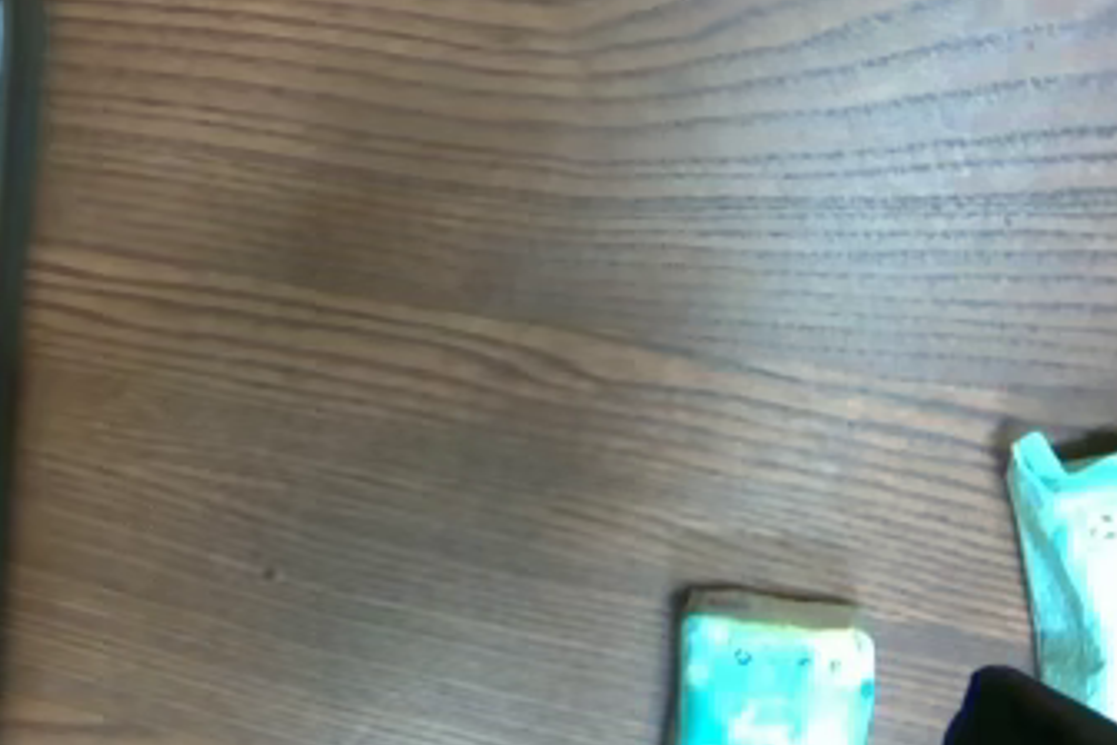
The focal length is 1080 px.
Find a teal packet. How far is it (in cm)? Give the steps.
Pixel: (772, 703)
Endpoints: (675, 717), (865, 744)
Apparent size = √((865 − 675)² + (744 − 717)²) = 192 px
Actual size ≈ 5.3 cm
Depth = focal length × actual size / apparent size = 1080 × 5.3 / 192 = 29.8 cm
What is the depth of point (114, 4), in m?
0.344
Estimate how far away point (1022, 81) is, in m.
0.300
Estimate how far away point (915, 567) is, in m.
0.321
